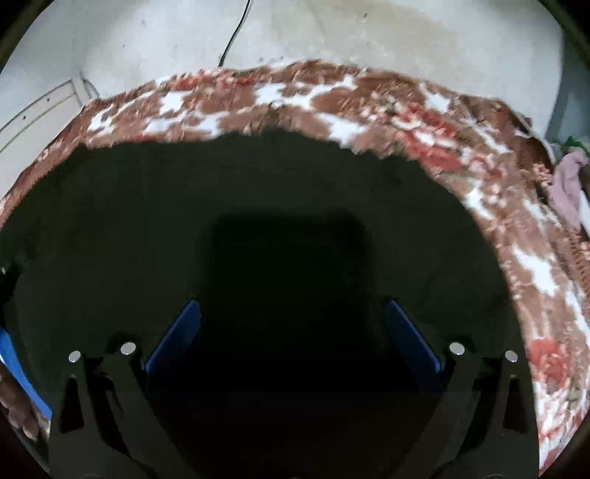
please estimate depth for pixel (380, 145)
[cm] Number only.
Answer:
32
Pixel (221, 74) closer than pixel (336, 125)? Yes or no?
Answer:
No
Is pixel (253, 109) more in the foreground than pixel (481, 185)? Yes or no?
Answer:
No
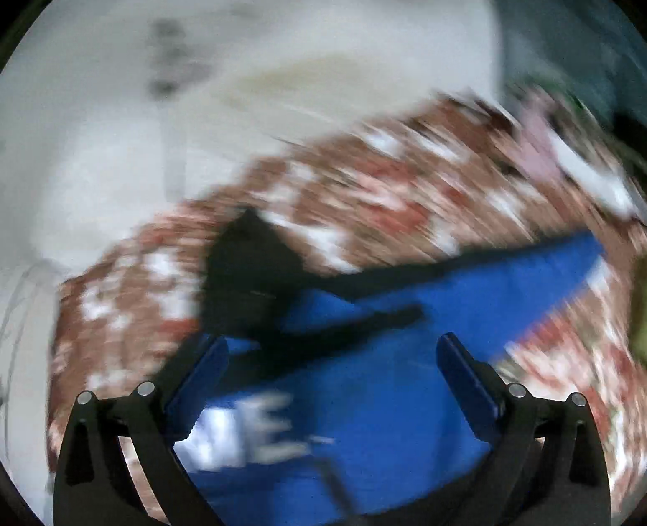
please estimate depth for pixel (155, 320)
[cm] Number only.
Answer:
50
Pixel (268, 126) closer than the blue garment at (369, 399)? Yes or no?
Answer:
No
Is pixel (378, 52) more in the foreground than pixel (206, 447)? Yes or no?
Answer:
No
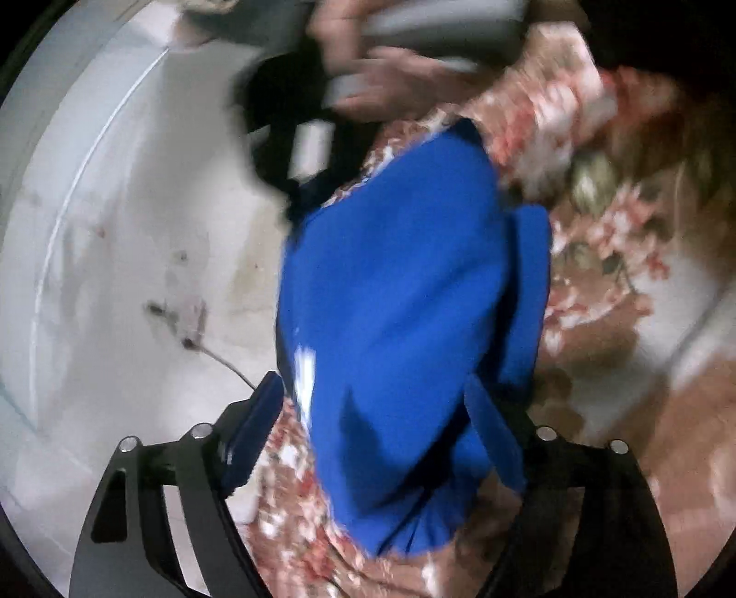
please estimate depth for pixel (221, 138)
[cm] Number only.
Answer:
80
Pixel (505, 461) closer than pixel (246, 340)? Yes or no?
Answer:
Yes
